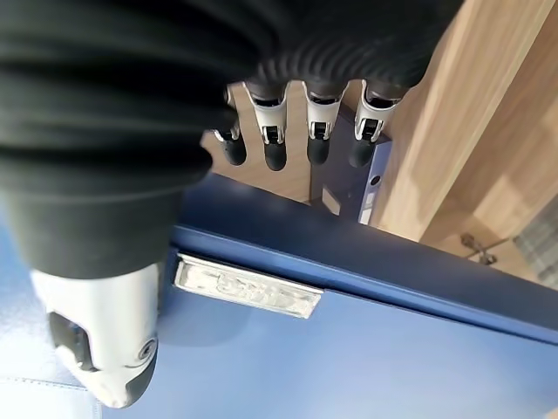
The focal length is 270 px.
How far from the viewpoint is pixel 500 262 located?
721 mm

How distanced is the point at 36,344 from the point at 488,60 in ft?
1.57

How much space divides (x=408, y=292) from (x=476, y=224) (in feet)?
2.75

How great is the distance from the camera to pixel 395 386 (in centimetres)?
18.1

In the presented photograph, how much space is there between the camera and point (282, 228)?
13.0cm

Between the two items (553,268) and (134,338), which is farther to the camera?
(553,268)

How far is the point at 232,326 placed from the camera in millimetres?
122

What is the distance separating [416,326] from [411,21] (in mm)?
129

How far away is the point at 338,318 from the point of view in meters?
0.13

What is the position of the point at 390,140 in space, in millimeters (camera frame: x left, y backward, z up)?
(-219, -485, 143)

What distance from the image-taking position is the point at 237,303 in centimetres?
11.4

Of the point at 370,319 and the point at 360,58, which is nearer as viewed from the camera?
the point at 360,58

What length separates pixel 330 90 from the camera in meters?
0.12

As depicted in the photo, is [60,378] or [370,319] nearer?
[370,319]

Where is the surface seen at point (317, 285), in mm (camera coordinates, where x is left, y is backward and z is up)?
(-22, -116, -26)

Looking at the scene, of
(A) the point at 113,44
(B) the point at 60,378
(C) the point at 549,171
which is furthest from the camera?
(C) the point at 549,171

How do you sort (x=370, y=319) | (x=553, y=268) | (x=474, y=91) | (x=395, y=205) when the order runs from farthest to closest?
(x=553, y=268), (x=395, y=205), (x=474, y=91), (x=370, y=319)

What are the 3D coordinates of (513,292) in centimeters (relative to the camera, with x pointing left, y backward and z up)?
(-14.5, -16.0, -4.1)

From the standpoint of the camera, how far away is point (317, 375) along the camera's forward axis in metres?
0.16

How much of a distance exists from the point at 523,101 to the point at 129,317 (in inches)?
33.70

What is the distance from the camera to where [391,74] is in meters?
0.08

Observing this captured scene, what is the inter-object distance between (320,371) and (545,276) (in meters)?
0.91

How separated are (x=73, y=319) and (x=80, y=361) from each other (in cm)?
2.4
